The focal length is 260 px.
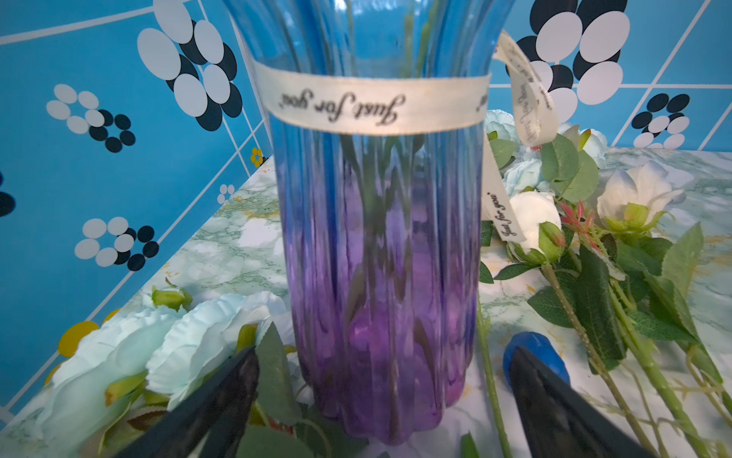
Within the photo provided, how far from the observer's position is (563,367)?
15.2cm

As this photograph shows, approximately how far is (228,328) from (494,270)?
210 millimetres

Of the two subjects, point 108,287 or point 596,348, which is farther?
point 108,287

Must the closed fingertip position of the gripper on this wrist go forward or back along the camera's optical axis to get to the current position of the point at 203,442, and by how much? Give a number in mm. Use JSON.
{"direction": "back", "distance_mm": 19}

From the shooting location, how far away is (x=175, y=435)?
0.196ft

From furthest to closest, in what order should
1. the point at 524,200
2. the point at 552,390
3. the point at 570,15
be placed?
the point at 570,15, the point at 524,200, the point at 552,390

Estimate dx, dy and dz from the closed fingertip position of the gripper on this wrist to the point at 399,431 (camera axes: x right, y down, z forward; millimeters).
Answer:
(10, 43, 23)

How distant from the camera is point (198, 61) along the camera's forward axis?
33.4cm

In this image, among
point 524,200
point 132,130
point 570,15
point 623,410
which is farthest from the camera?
point 570,15

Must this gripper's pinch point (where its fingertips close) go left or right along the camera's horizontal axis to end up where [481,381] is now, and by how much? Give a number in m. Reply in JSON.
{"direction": "right", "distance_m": 0.069}

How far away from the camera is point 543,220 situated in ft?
0.68

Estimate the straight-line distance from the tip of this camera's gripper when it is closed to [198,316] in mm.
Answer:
108

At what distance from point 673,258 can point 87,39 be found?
50.7 cm

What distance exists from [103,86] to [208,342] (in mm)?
266

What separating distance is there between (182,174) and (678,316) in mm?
485

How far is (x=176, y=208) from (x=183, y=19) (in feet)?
0.70

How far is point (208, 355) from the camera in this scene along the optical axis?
13.2 cm

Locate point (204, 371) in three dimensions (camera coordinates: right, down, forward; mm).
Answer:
(-89, 74, 130)

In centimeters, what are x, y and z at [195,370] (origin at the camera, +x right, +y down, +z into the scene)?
(-9.2, 7.3, 12.8)

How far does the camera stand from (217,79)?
1.195 ft

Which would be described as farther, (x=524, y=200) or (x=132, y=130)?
(x=132, y=130)

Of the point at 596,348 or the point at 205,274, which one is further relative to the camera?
the point at 205,274

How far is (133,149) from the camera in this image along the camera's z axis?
10.54 inches

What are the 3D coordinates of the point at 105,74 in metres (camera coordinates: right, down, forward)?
(-0.258, -0.124, 0.241)

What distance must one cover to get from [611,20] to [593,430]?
482 mm

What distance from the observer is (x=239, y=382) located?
85 mm

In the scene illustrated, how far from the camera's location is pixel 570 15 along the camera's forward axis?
34.5 cm
